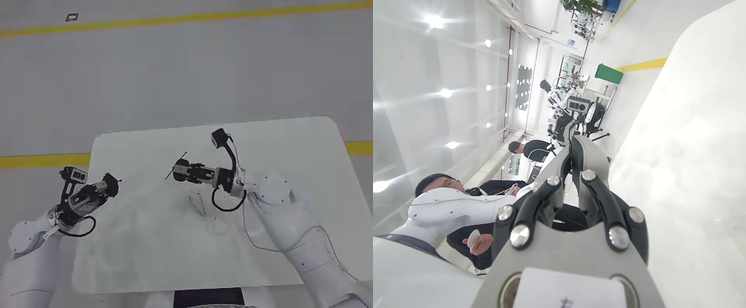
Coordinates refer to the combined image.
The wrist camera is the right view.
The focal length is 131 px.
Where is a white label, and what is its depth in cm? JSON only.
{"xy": [574, 288], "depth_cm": 4.4}
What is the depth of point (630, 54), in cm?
232.3
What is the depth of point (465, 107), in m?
4.608
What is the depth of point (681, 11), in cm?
140.2
